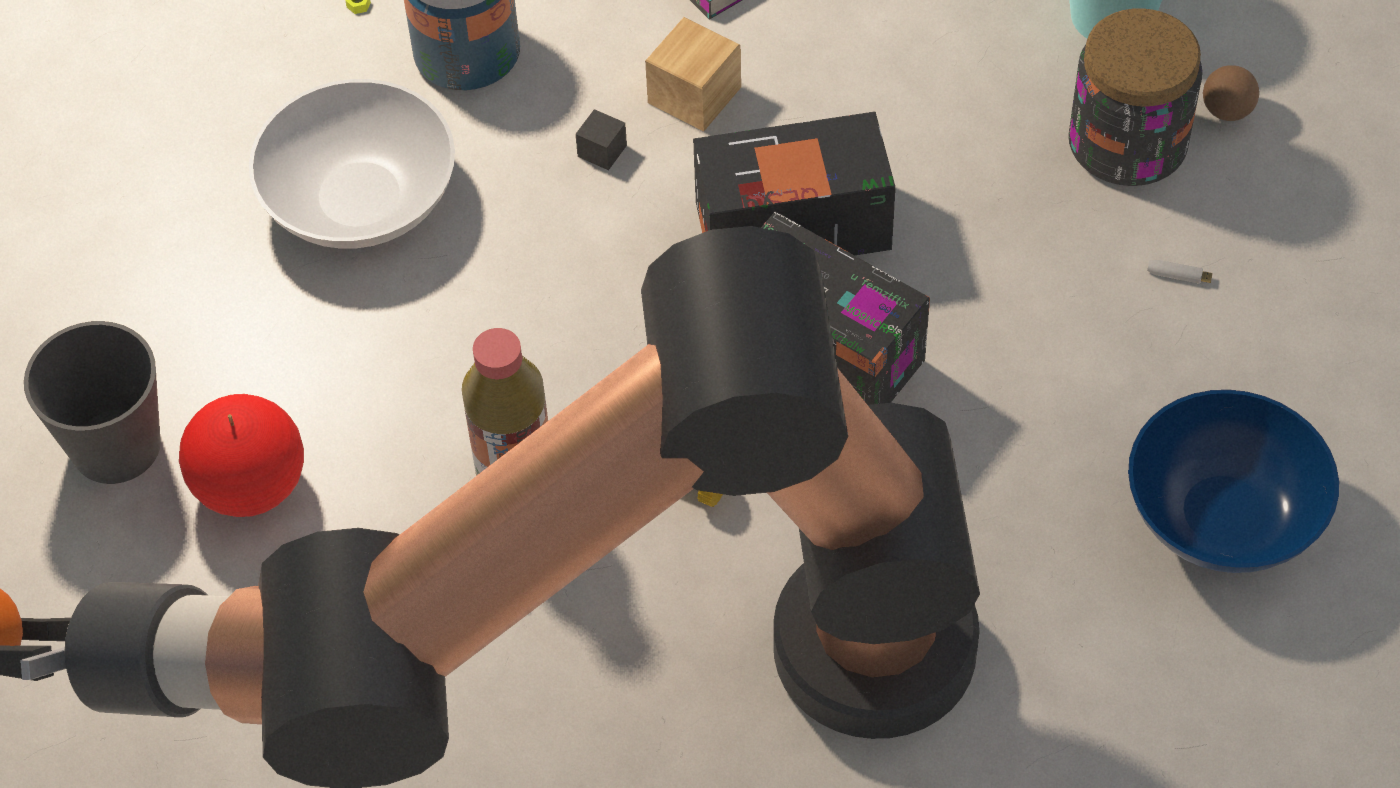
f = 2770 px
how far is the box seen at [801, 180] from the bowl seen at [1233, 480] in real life ~0.4 metres
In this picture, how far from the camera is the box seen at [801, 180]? Close to 1.9 metres.
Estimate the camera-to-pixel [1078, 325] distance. 1.9 metres, roughly.
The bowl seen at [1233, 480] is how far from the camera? It's roughly 1.8 metres from the lens.
